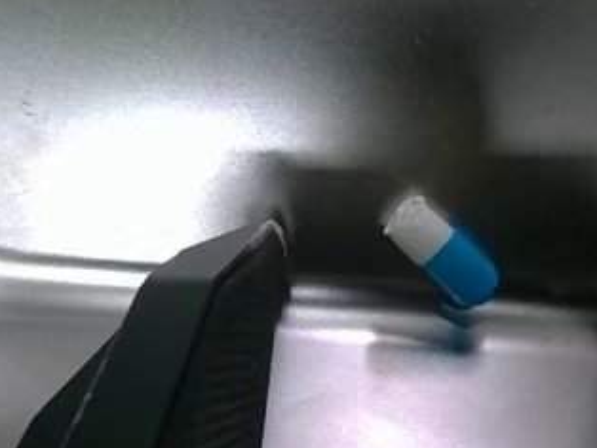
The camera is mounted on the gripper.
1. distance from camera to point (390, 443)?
Roughly 9.7 centimeters.
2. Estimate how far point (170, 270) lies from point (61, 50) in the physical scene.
They're about 3.6 centimeters apart.
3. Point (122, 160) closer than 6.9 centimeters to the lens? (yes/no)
No
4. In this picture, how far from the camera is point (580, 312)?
10.7 centimeters, roughly.
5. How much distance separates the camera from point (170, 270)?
Its depth is about 9.0 centimeters.
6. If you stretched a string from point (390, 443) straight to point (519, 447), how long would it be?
~1.8 centimeters
